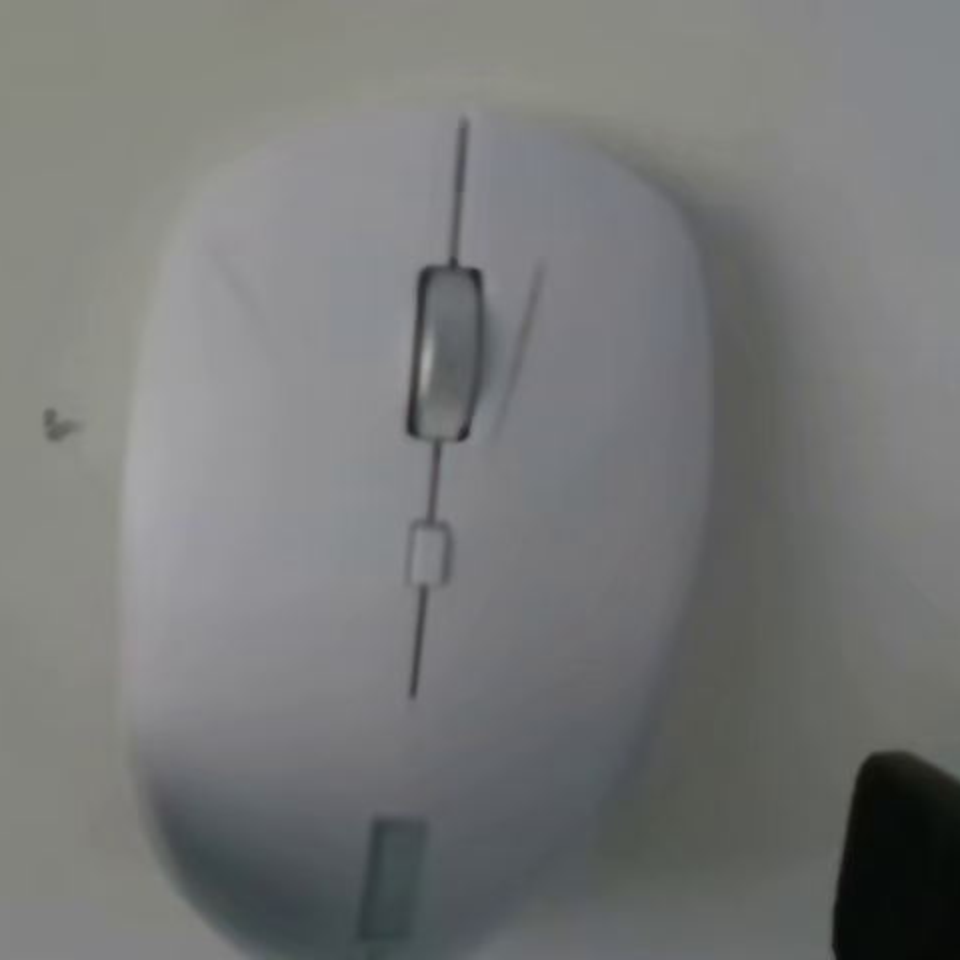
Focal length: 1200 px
Q1. from the fingertips, is the mouse at (415, 543) under 0.01 m away
A1. no

